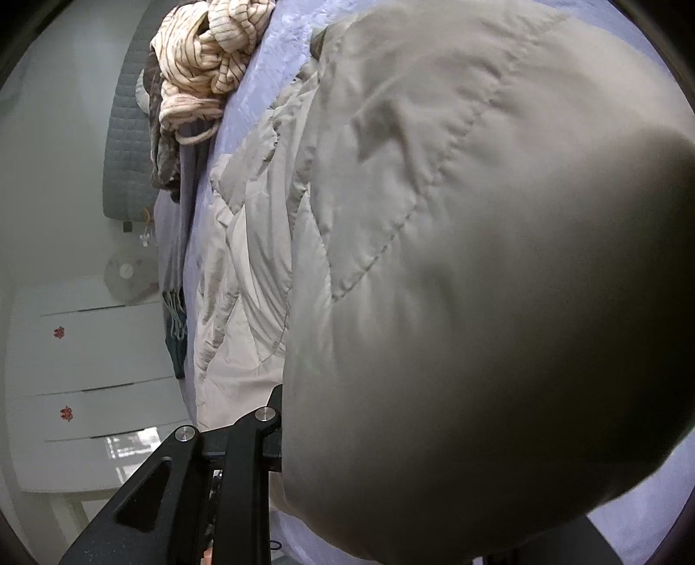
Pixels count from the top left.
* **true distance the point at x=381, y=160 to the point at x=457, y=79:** 3cm
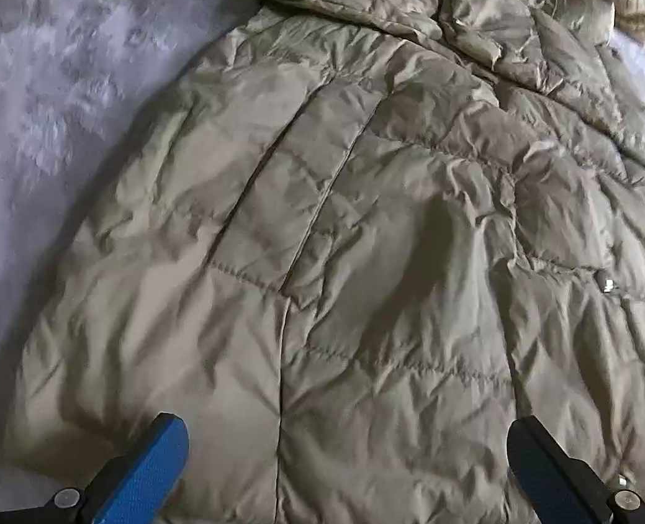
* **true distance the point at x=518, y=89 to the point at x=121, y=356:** 32cm
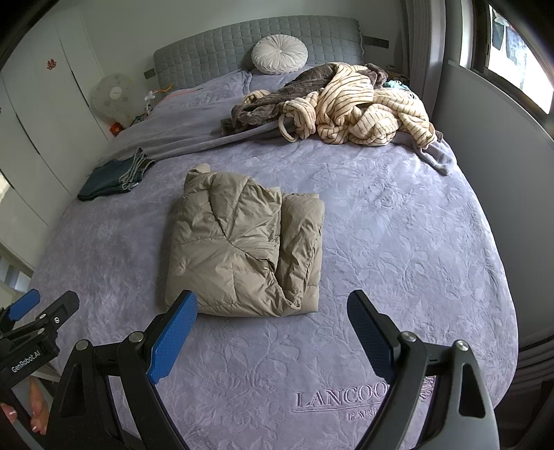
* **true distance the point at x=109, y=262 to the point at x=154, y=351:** 54cm
